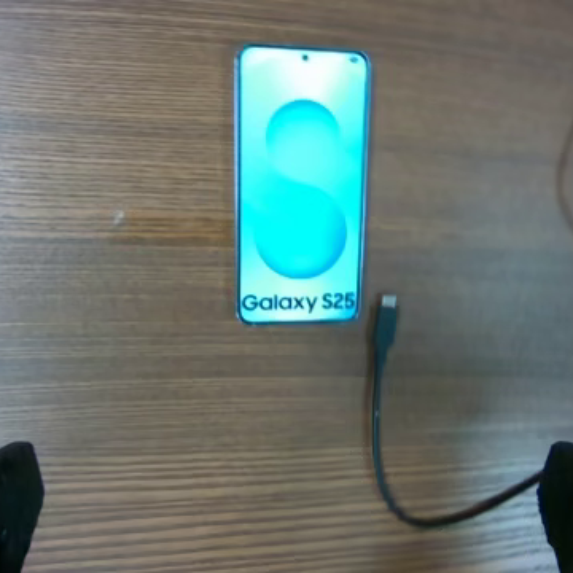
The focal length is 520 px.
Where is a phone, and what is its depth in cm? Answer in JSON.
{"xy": [300, 85], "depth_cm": 26.6}
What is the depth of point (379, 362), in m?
0.311
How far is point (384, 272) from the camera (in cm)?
30.5
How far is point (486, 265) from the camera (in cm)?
31.7
